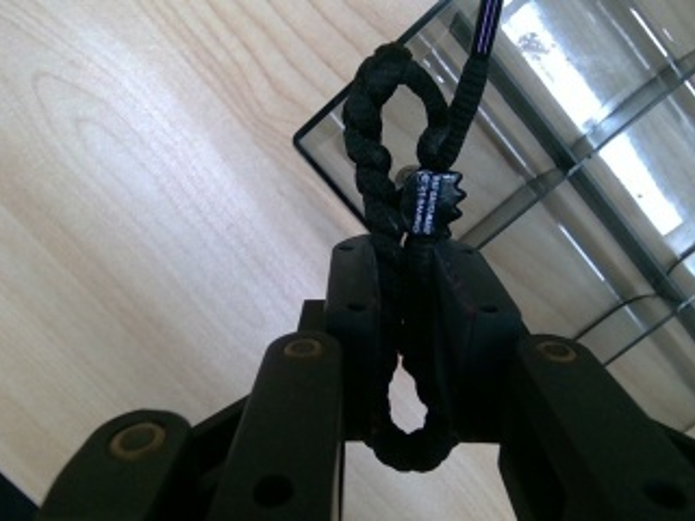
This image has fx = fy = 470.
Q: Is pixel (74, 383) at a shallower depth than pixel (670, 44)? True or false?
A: False.
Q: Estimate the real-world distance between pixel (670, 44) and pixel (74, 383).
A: 26.1cm.
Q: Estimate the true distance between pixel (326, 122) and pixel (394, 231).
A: 9.0cm.
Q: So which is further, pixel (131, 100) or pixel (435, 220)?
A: Pixel (131, 100).
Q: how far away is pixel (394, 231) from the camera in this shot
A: 9.6cm.
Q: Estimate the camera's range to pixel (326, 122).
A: 17.3cm.
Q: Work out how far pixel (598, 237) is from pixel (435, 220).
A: 10.7cm.
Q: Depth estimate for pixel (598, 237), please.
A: 17.1cm.
